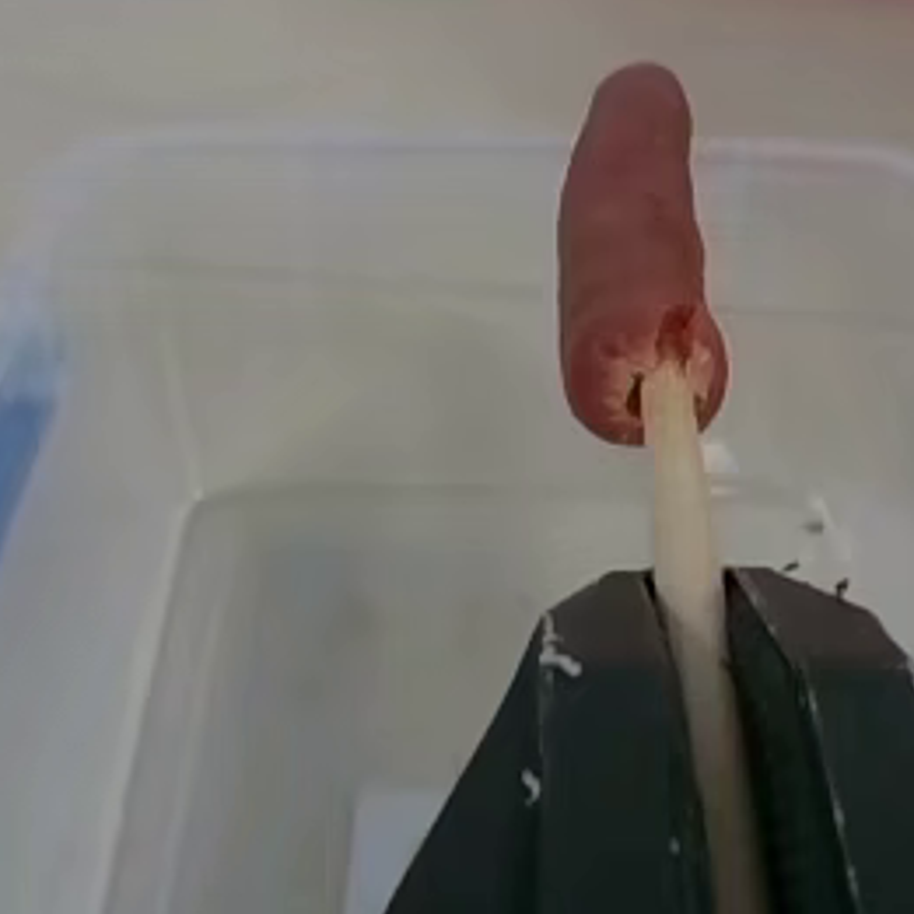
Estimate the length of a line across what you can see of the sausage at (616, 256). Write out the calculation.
Real span ≈ 1.4 cm
Endpoints: (558, 265), (700, 244)
Span in the image = √((700 − 558)² + (265 − 244)²) = 144 px
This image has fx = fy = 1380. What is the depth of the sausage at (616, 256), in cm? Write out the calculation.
Depth = focal length × real span ÷ span in the image = 1380 × 1.4 ÷ 144 = 13.4 cm
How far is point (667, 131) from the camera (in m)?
0.155
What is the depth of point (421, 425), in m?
0.243
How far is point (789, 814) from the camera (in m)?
0.071
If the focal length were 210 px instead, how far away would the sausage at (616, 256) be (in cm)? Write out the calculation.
Depth = focal length × real span ÷ span in the image = 210 × 1.4 ÷ 144 = 2.0 cm
